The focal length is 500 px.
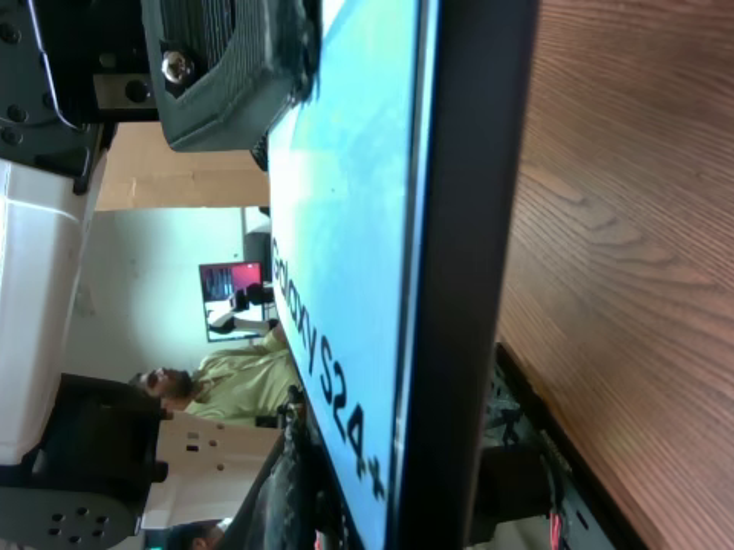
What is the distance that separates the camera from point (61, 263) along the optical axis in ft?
0.73

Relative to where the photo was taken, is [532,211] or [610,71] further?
[532,211]

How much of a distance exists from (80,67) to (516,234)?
46.1 cm

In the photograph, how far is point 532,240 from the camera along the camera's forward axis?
1.611ft

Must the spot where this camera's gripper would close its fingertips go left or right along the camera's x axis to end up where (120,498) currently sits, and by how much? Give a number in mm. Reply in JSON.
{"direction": "left", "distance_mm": 140}

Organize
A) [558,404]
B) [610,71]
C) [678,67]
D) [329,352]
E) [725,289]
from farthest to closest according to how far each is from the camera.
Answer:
[558,404] → [610,71] → [678,67] → [725,289] → [329,352]

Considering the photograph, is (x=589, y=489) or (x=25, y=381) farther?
(x=589, y=489)

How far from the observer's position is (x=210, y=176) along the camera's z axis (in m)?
0.83

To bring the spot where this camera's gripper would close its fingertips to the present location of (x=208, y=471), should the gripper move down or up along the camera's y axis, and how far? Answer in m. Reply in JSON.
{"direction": "down", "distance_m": 0.094}

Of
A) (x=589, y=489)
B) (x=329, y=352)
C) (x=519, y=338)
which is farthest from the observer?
(x=519, y=338)

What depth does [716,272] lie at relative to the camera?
30.9 centimetres

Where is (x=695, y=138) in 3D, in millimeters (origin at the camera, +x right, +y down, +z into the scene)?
(204, -86, 317)

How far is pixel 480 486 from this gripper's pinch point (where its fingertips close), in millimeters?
370

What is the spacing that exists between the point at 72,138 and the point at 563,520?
1.507ft

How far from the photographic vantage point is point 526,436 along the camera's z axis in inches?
18.94

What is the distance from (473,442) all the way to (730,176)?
33.1cm

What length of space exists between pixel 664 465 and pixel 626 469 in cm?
4.0

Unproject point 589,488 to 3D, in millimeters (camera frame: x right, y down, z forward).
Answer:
(184, 177, 420)

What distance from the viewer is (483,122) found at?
0.115ft

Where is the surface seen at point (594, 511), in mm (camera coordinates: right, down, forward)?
(180, 187, 401)

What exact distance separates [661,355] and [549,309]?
5.00 inches

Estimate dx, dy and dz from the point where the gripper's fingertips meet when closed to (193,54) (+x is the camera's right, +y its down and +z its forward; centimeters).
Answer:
(-3.1, -8.1, 0.6)

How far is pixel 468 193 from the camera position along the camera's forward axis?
0.04 metres

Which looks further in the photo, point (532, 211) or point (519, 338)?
point (519, 338)

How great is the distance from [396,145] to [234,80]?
1.72 inches

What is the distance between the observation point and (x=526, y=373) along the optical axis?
515mm

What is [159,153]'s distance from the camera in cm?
81.1
